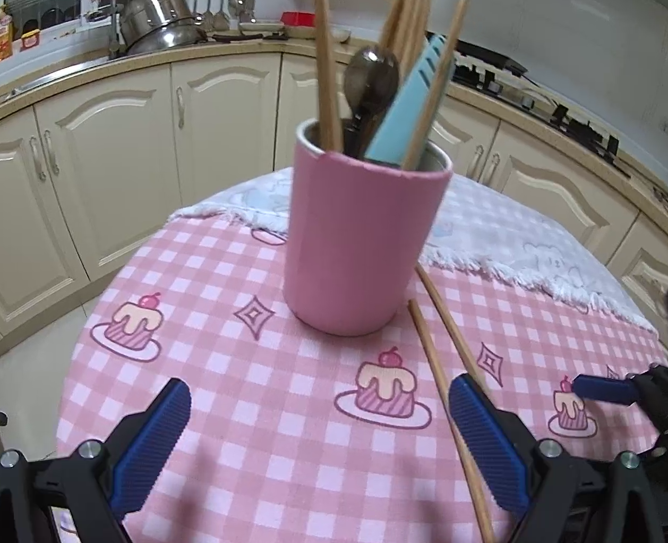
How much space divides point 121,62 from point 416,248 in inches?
37.97

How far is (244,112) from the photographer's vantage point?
1065mm

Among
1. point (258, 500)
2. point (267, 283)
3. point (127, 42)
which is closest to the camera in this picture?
point (258, 500)

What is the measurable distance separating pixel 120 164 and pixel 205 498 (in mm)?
1020

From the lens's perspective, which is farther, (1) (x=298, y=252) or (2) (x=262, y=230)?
(2) (x=262, y=230)

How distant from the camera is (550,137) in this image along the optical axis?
58.4 cm

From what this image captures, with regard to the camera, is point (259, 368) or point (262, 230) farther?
point (262, 230)

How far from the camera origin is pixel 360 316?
0.188 m

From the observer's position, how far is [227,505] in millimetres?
114

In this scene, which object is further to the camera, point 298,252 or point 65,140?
point 65,140

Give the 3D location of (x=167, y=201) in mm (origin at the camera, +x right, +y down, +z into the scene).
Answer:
(-588, -258, 1040)

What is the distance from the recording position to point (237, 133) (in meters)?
1.100

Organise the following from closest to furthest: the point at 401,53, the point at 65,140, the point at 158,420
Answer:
the point at 158,420
the point at 401,53
the point at 65,140

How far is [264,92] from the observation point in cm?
107.1

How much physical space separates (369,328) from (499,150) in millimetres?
717

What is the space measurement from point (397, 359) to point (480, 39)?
4.578 ft

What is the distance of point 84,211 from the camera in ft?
2.590

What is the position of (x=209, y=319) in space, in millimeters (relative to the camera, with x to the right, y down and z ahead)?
(-77, 29, 190)

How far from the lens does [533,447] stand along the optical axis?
0.066 metres

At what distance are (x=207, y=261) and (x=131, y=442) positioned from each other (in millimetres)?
172

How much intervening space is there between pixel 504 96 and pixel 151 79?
3.290ft

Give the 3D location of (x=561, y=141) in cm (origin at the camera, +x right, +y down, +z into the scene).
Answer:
(51.9, -30.1, 56.8)

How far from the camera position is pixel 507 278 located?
0.849ft
